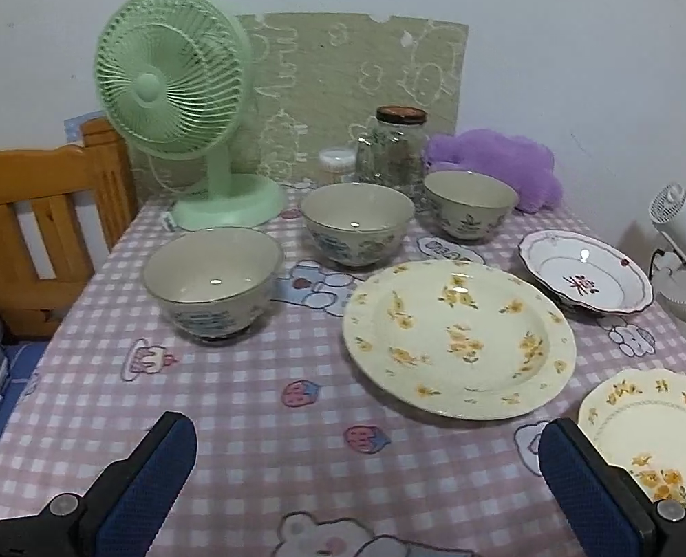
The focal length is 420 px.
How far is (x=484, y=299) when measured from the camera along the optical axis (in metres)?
0.41

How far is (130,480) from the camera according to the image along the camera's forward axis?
75mm

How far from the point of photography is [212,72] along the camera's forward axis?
0.39 m

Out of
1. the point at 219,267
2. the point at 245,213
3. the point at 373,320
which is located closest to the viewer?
the point at 373,320

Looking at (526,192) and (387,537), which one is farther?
(526,192)

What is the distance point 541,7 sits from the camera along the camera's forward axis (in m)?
0.53

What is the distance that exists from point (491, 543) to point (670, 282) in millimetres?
705

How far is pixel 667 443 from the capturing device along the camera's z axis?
255 millimetres

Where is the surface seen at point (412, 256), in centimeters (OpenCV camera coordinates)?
(8.3, -2.7, 50.3)

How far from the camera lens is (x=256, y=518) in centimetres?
23.6

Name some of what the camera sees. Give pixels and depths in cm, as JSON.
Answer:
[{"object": "table", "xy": [239, 406], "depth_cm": 31.4}, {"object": "green fan", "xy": [175, 89], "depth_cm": 39.7}]

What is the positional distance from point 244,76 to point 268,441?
0.36 metres

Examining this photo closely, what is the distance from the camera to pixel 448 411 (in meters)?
0.27

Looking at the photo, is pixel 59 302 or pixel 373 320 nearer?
pixel 373 320

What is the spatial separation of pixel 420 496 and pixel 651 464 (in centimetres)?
19.2

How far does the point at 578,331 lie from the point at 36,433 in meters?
0.52

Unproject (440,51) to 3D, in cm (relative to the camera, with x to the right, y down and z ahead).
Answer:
(14.7, -35.5, 58.0)

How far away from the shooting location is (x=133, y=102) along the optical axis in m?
0.41
